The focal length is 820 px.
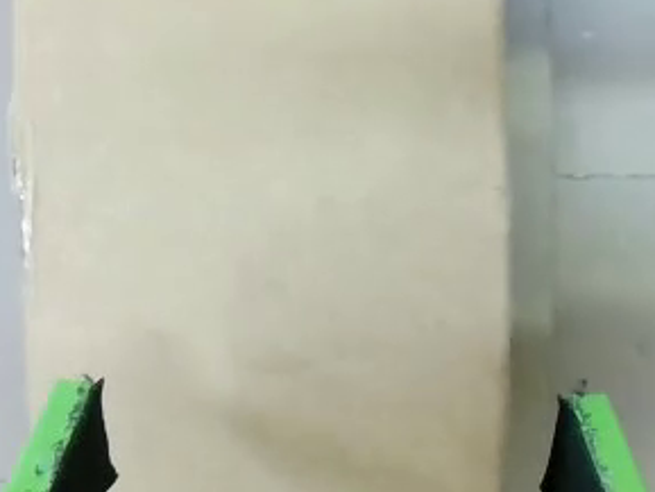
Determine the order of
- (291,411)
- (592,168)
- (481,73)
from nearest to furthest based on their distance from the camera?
(481,73) < (291,411) < (592,168)

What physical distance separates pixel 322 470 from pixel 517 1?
165 millimetres

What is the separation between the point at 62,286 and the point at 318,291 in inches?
2.79

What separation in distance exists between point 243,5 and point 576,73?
132 mm

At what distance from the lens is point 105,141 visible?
179 mm

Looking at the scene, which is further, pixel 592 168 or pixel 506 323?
pixel 592 168

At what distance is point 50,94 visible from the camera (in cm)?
18.7

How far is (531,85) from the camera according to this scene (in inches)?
9.97

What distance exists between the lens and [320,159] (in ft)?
0.502

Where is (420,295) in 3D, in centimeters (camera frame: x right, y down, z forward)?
(1.7, 0.9, 14.6)

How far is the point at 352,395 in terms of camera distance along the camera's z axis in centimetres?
15.5

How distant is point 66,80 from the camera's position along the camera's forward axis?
18.4cm

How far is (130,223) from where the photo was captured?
7.00 inches

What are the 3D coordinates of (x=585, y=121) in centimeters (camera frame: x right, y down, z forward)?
(8.2, -3.9, 25.0)

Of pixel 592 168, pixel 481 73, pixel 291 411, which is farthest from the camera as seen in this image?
pixel 592 168

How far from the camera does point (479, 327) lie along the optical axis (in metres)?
0.141

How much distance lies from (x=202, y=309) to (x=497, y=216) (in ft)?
0.217

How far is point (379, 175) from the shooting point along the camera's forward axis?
0.148 m

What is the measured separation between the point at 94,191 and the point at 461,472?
101 mm

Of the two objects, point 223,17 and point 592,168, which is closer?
point 223,17

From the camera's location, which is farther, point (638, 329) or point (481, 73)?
point (638, 329)

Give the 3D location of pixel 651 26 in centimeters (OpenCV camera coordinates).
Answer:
(10.3, -6.8, 24.1)

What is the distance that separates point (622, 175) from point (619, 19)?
4.9 cm
